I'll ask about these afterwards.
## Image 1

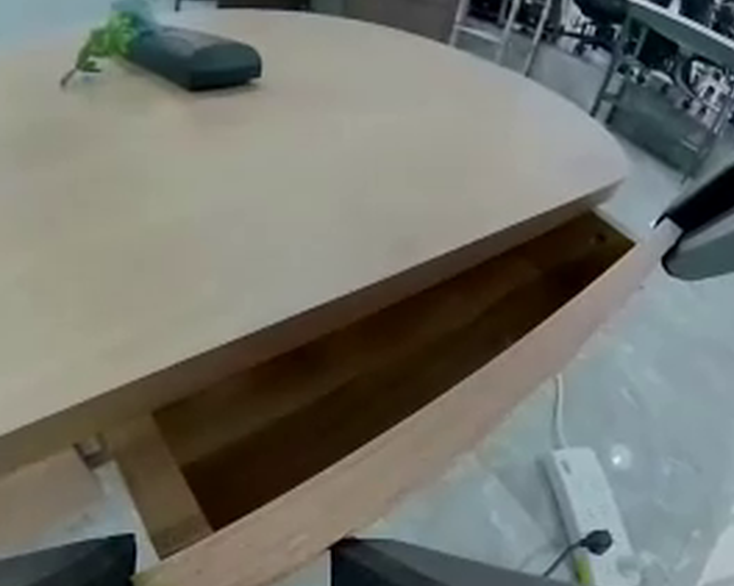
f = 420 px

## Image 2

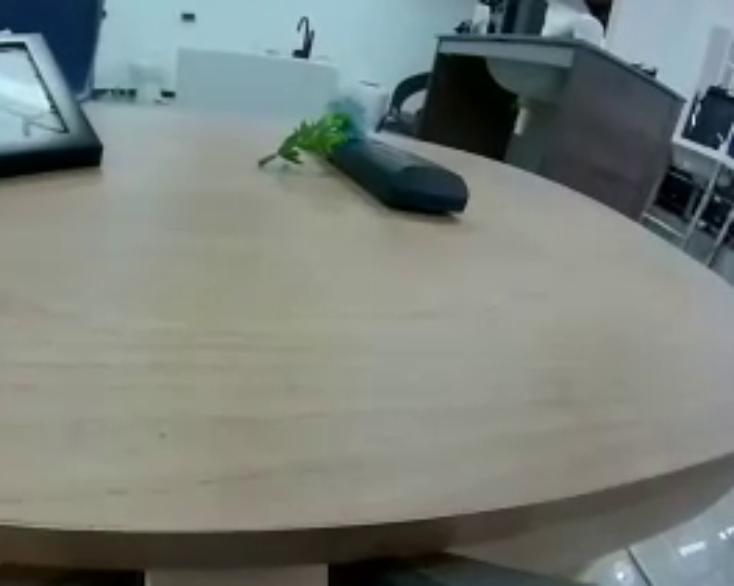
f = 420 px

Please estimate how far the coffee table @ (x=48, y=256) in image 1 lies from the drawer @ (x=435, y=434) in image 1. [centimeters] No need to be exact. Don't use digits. twelve centimetres
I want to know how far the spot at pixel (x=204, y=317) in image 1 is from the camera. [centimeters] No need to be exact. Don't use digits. nine centimetres
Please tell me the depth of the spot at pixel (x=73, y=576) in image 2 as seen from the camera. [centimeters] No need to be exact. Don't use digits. five centimetres
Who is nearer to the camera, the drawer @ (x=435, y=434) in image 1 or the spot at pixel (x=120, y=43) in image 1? the drawer @ (x=435, y=434) in image 1
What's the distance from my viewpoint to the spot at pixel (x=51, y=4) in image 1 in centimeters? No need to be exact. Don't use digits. one hundred twenty-three centimetres
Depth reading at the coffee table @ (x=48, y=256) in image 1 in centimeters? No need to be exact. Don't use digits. ten centimetres
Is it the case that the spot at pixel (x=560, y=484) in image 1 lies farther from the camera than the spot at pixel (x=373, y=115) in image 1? yes
